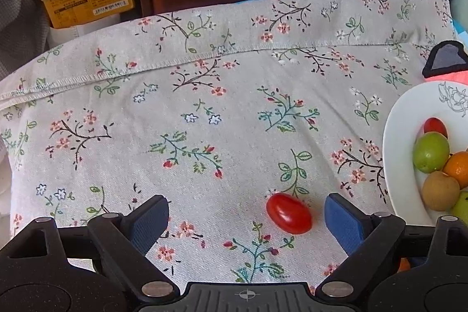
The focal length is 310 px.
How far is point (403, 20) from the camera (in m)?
0.32
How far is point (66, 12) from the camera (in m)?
0.36
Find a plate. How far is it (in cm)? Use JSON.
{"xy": [466, 111], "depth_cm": 24.2}
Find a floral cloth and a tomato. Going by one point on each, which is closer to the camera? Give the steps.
Floral cloth: at (214, 109), depth ≈ 23.5 cm
Tomato: at (290, 215), depth ≈ 17.5 cm
Depths: 17.5 < 23.5
Answer: tomato
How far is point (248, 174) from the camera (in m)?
0.20
